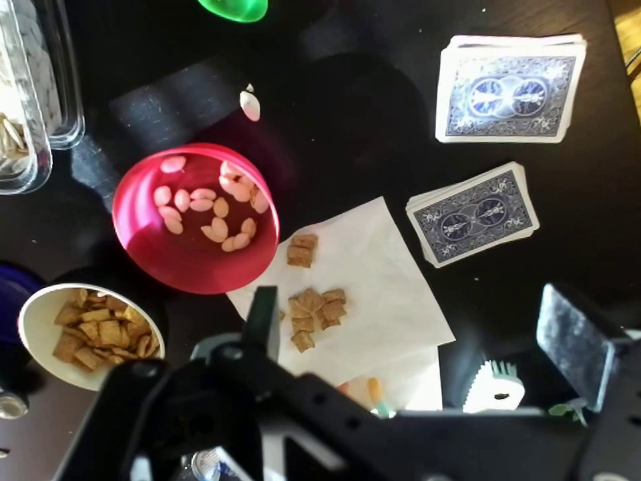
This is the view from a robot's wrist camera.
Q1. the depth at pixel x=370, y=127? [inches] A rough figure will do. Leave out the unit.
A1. 14

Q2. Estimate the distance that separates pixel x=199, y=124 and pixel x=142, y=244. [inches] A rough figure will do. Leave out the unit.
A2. 4

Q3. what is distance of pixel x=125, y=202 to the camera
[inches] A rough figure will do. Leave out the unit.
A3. 14

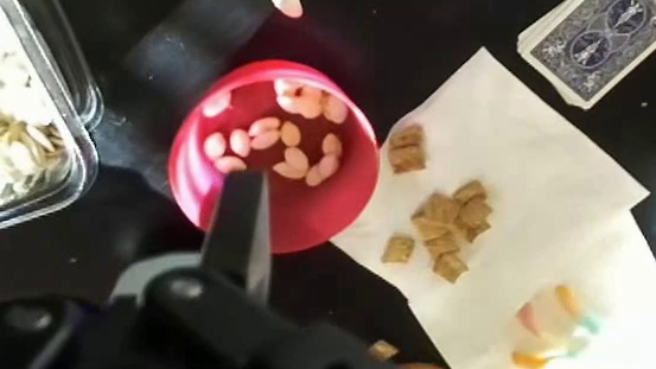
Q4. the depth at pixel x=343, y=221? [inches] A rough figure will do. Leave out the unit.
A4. 21

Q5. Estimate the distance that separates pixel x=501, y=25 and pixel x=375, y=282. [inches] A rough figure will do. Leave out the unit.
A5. 8

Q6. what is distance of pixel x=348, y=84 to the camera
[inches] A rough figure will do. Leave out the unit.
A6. 21

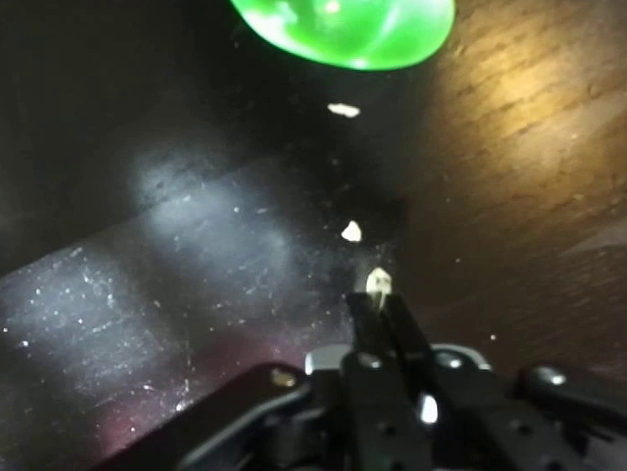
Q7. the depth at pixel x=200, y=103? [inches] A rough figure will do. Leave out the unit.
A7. 6

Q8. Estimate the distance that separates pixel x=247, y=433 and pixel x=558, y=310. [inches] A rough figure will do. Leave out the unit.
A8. 5

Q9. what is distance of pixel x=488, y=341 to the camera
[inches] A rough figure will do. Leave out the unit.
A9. 7

